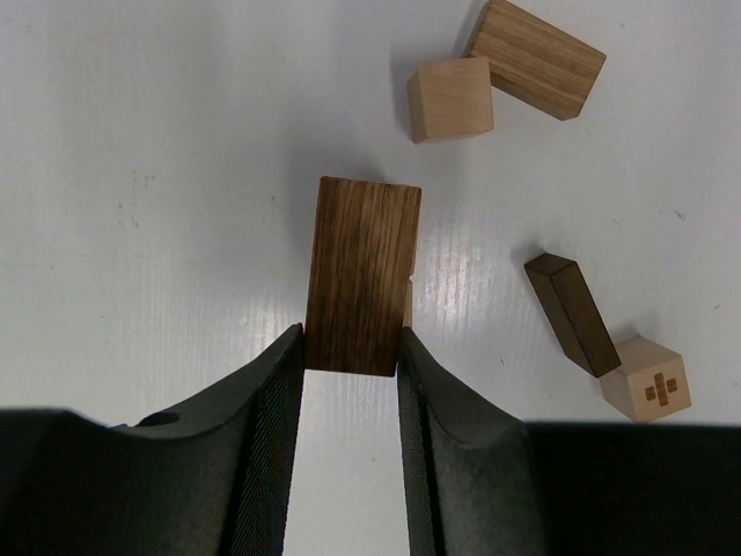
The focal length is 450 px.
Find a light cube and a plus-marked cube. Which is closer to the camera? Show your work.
Light cube: pixel (450, 99), depth ≈ 18.6 cm
Plus-marked cube: pixel (646, 387), depth ≈ 22.2 cm
Compare the depths: 18.6 < 22.2
Closer to the camera: light cube
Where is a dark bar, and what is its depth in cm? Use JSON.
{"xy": [571, 313], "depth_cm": 21.1}
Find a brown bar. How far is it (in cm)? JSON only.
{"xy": [535, 57], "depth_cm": 20.0}
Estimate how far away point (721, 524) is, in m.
0.030
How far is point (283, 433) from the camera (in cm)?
10.8
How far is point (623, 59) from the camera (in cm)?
21.7
